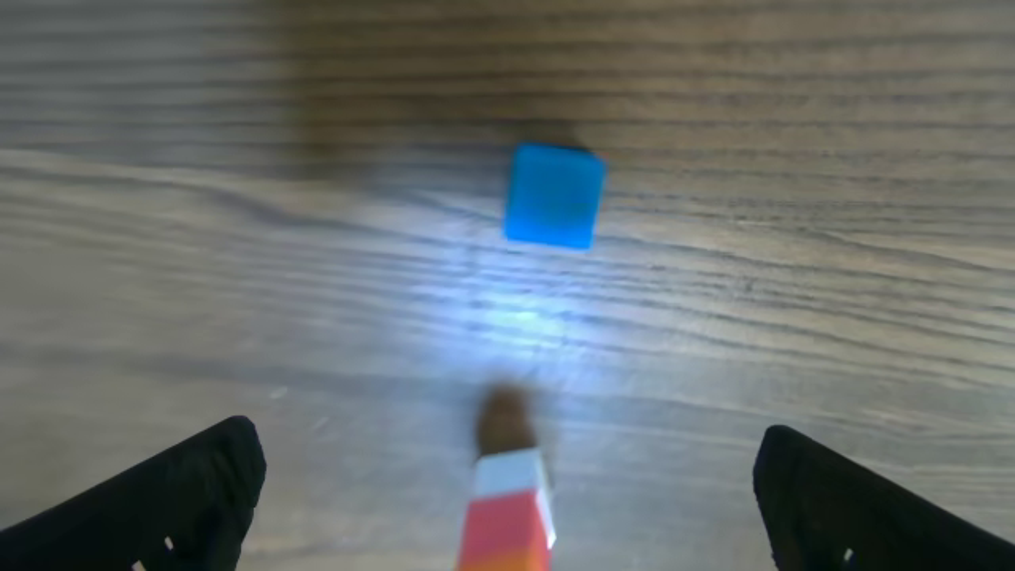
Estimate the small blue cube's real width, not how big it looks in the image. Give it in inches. 1.0
